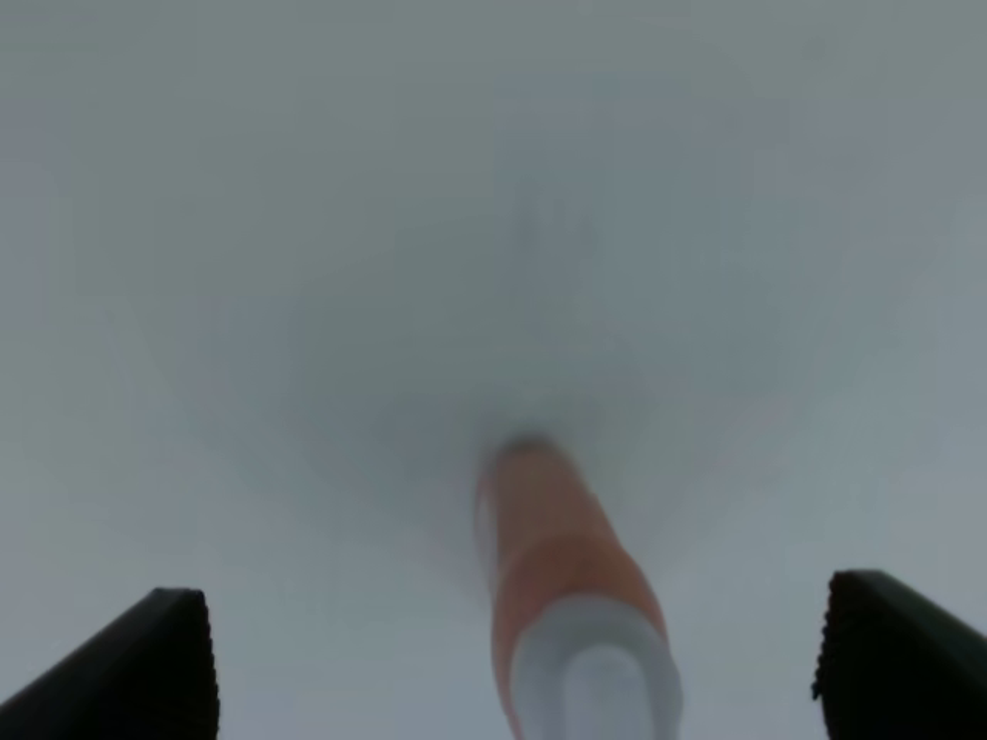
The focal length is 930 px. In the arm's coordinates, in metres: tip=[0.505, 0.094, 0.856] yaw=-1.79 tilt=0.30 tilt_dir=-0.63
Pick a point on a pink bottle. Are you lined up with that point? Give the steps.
Pink bottle: pixel (563, 594)
Where the gripper would land: (454, 430)
Offset right in the image ≈ 0.010 m
Offset up in the image ≈ -0.010 m
Image right, in the arm's axes = (cos(yaw), sin(yaw)) = (cos(-1.79), sin(-1.79)) = (-0.217, -0.976)
Image up, in the arm's axes = (-sin(yaw), cos(yaw)) = (0.976, -0.217)
Move = offset right · image right + offset up · image up = 0.010 · (-0.217, -0.976) + (-0.010) · (0.976, -0.217) = (-0.012, -0.008) m
Goal = tip + move = (0.505, 0.094) + (-0.012, -0.008) = (0.493, 0.086) m
Length of the move = √((-0.012)² + (-0.008)²) = 0.014 m
Lined up (within 0.02 m)? 0.014 < 0.02, so yes
